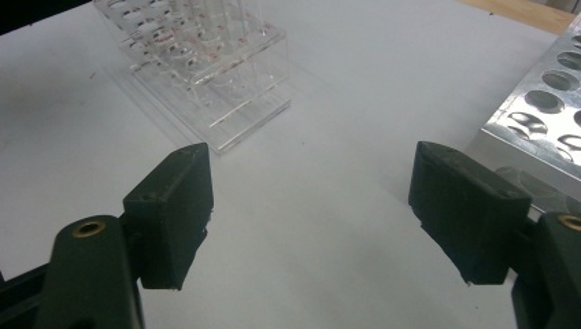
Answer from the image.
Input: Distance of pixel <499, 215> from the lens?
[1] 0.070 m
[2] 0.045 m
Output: [1]
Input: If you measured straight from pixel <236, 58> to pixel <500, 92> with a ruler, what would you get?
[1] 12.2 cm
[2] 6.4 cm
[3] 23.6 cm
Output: [3]
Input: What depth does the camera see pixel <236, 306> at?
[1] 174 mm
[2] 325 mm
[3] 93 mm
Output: [1]
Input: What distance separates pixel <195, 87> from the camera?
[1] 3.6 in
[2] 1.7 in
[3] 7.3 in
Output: [3]
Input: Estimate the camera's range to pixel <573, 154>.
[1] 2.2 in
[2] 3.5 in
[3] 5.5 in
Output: [3]
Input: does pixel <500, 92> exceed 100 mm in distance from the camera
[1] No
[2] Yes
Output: [2]
